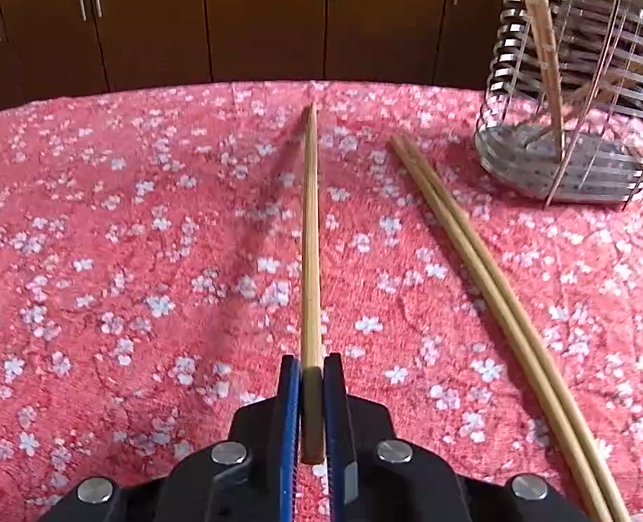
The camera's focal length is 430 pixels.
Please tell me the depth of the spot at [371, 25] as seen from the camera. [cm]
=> 124.0 cm.
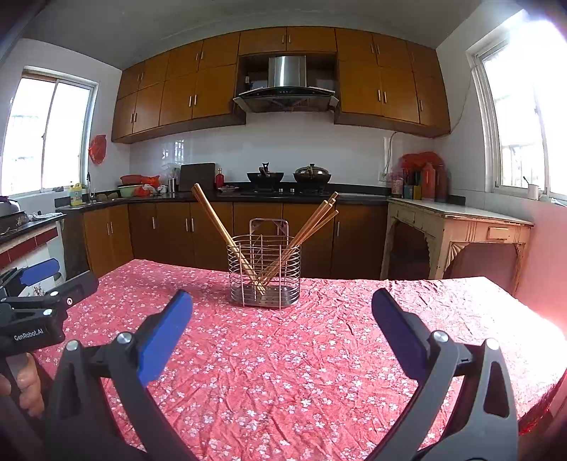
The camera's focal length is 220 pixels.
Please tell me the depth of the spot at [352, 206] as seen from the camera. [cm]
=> 152.0 cm.
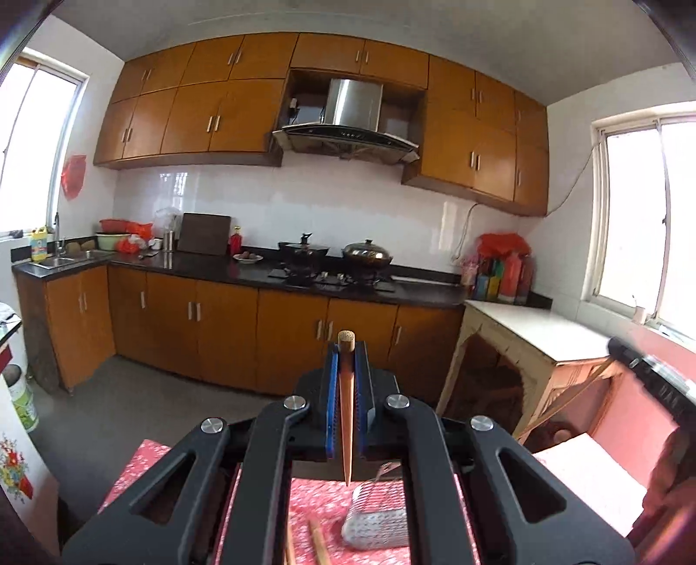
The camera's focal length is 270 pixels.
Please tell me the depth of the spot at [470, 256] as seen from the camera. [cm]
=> 200.8 cm.
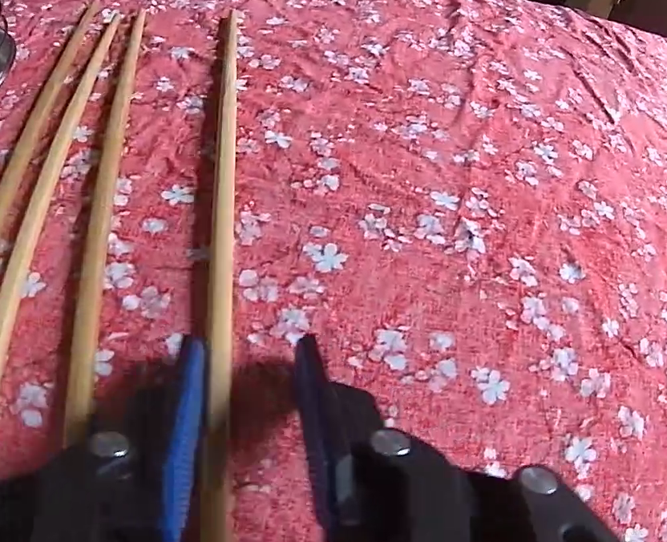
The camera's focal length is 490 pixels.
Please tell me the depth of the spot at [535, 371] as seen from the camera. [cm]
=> 14.4 cm.
